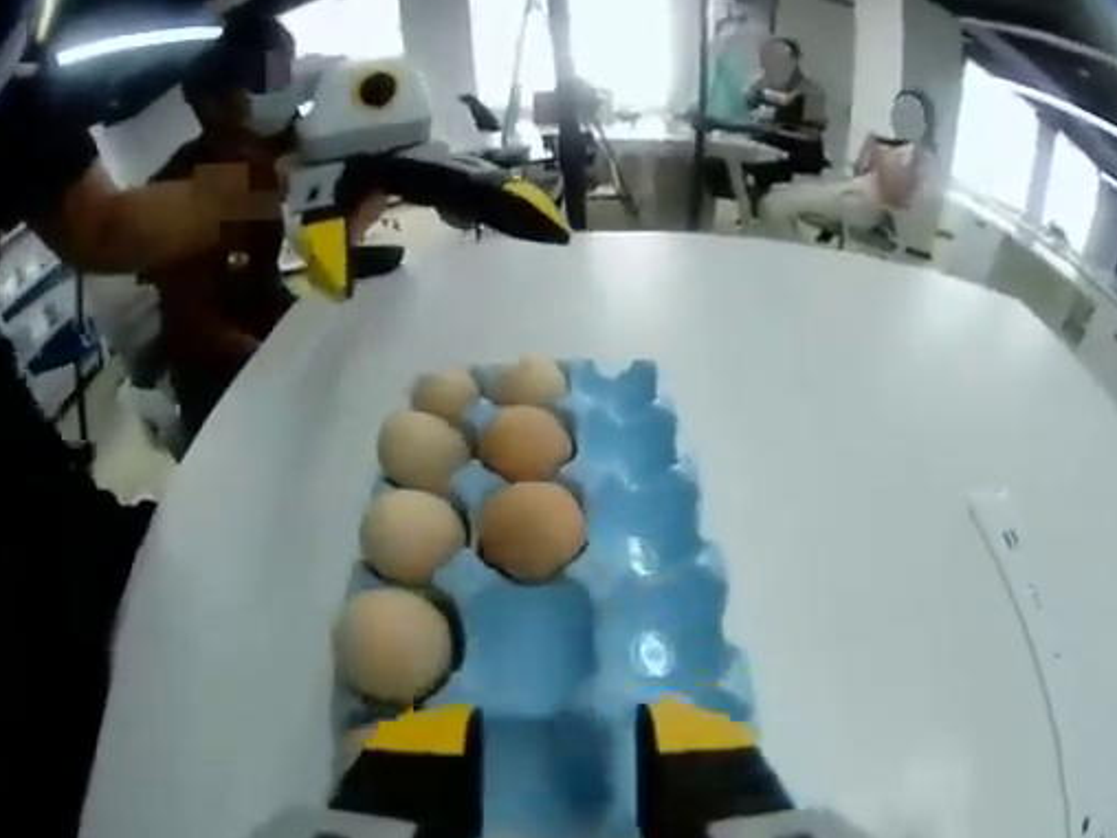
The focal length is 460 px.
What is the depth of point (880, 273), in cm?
45.3
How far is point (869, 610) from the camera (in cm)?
17.9
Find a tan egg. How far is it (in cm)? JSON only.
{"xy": [418, 447], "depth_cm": 19.6}
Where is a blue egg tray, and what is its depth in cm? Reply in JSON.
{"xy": [561, 656], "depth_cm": 15.4}
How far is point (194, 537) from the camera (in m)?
0.227
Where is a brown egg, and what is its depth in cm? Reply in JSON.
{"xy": [533, 520], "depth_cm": 16.3}
